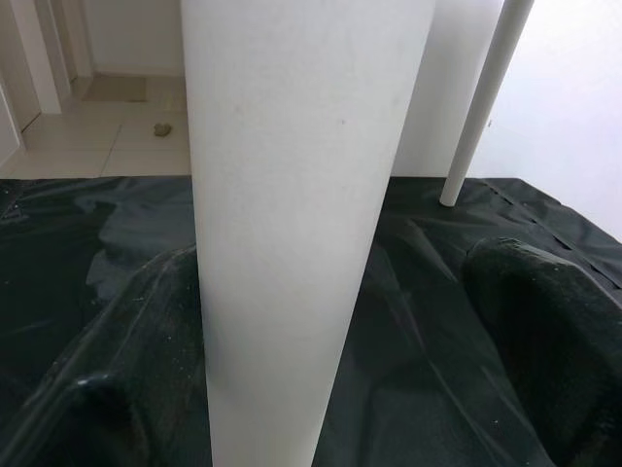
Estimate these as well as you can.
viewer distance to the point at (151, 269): 0.075 m.
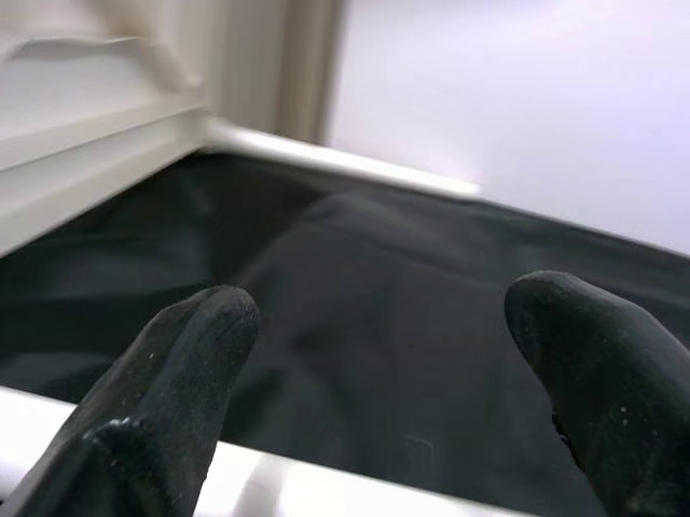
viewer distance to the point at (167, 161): 0.452 m.
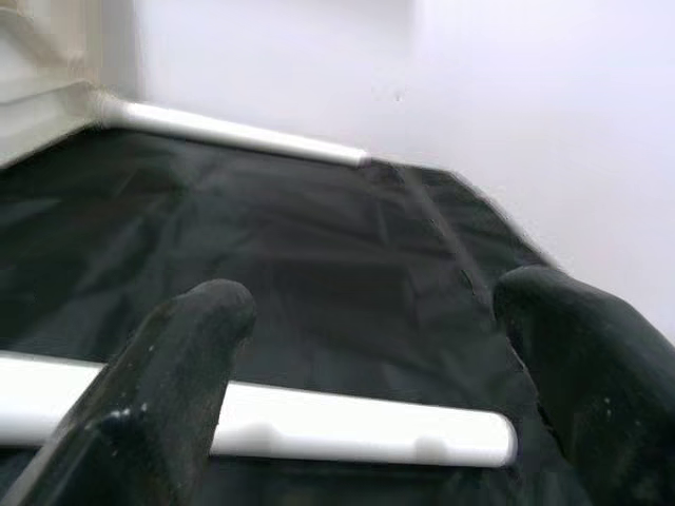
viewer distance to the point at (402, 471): 0.230 m.
